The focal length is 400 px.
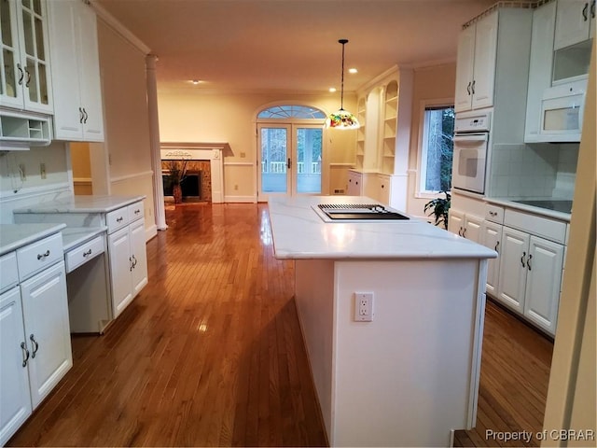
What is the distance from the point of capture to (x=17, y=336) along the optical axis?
1.75 m

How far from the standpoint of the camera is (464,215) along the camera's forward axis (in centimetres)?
372

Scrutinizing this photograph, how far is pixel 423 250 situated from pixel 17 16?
101 inches

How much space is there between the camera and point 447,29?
4.61 metres

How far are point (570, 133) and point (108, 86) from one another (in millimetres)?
4394

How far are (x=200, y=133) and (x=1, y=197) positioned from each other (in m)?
7.20

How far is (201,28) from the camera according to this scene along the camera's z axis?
4.52 metres

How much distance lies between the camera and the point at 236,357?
2498 millimetres

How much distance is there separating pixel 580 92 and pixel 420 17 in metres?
2.02

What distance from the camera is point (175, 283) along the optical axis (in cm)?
389

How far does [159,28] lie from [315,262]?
3815 mm

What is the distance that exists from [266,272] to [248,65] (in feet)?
12.7

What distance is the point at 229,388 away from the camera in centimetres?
217

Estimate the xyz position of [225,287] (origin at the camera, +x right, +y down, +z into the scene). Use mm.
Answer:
(-697, 599, 3787)

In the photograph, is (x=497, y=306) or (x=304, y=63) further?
(x=304, y=63)

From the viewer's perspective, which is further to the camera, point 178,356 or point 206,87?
point 206,87

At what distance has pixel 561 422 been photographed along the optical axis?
2.09 feet

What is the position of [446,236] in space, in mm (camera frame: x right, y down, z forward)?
(696, 59, 1873)

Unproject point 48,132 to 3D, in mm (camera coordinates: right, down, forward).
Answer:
(-1665, -611, 2646)

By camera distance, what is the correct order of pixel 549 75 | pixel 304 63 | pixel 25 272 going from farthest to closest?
pixel 304 63 → pixel 549 75 → pixel 25 272

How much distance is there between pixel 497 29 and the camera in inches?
126

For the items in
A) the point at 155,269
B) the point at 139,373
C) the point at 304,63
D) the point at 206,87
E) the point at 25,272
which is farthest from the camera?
the point at 206,87

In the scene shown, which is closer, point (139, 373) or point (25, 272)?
point (25, 272)
